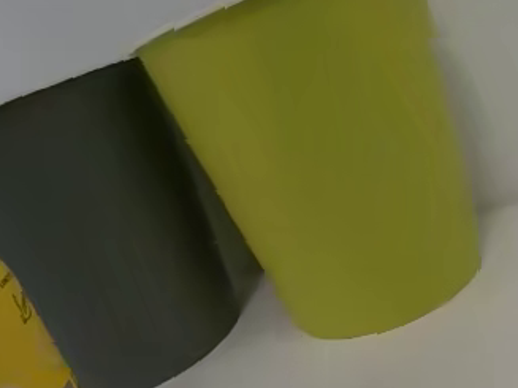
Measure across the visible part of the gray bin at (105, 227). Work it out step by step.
True span ≈ 22.4 cm
Opposite edges: (23, 97), (182, 369)
Span in pixels = √((182 − 23)² + (369 − 97)²) = 315 px
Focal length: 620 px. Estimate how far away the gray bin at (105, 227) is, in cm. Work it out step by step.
Distance = focal length × true span / span in pixels = 620 × 22.4 / 315 = 44.1 cm
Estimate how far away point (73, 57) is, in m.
0.563
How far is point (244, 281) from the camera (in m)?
0.597
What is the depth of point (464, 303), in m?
0.422
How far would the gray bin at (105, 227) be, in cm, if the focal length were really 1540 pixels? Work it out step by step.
Distance = focal length × true span / span in pixels = 1540 × 22.4 / 315 = 109.5 cm
